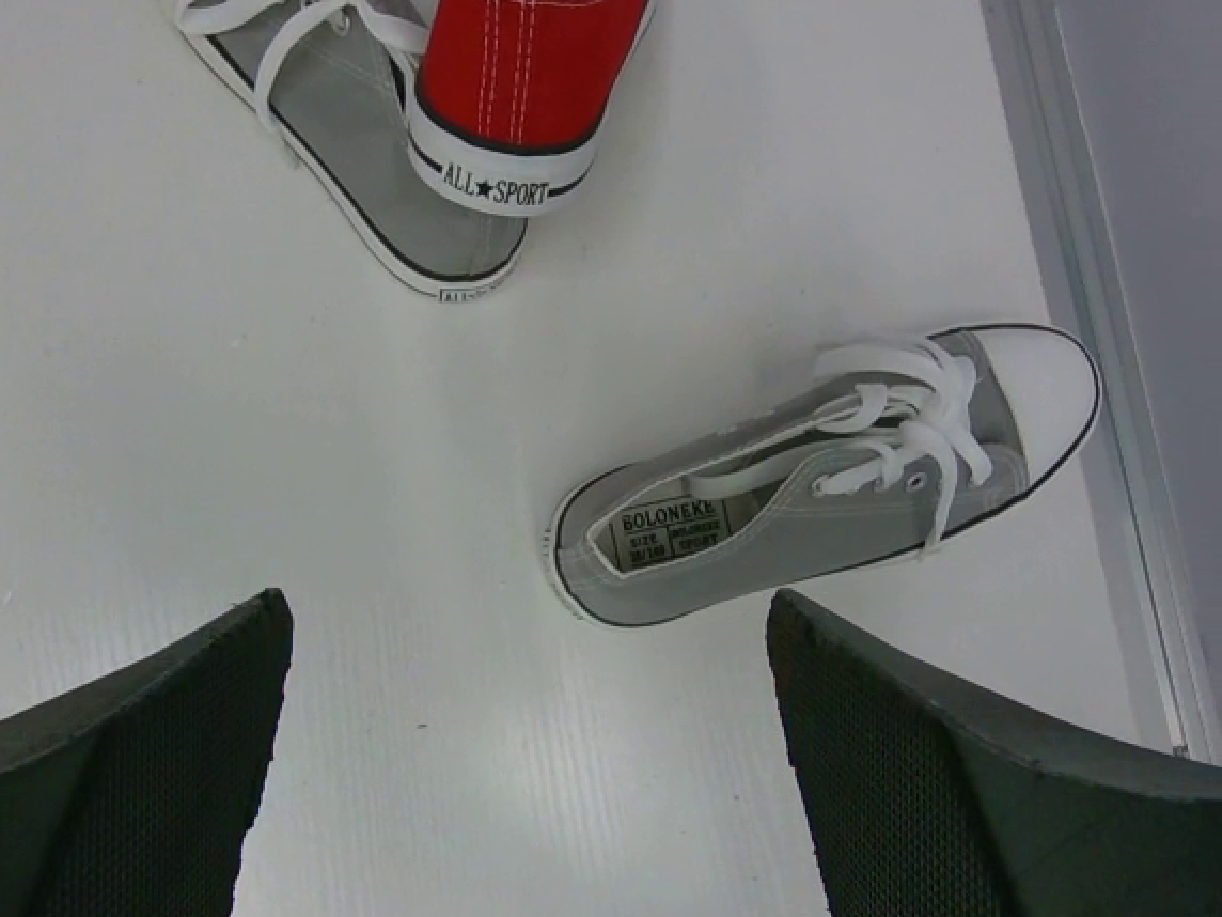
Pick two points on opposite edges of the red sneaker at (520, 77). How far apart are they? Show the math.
True size ≈ 6.2 cm
Opposite edges: (427, 44), (606, 108)
Size in pixels = √((606 - 427)² + (108 - 44)²) = 190 px
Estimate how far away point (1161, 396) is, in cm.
43.2
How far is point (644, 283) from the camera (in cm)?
37.7
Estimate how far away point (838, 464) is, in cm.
29.9
